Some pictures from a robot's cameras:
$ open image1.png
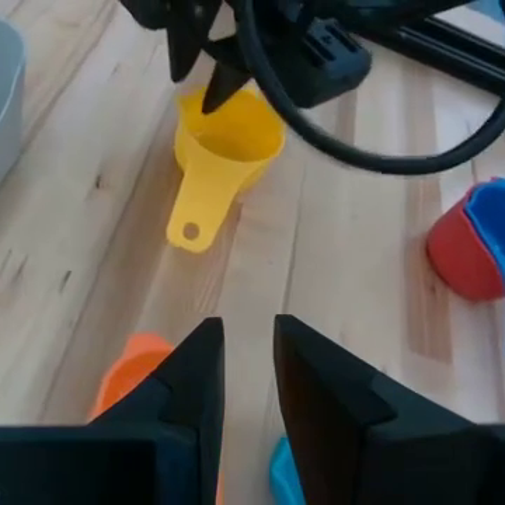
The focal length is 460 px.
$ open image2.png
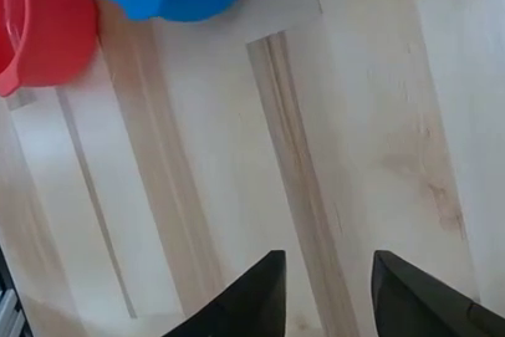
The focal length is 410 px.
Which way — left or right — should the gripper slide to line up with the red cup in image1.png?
right
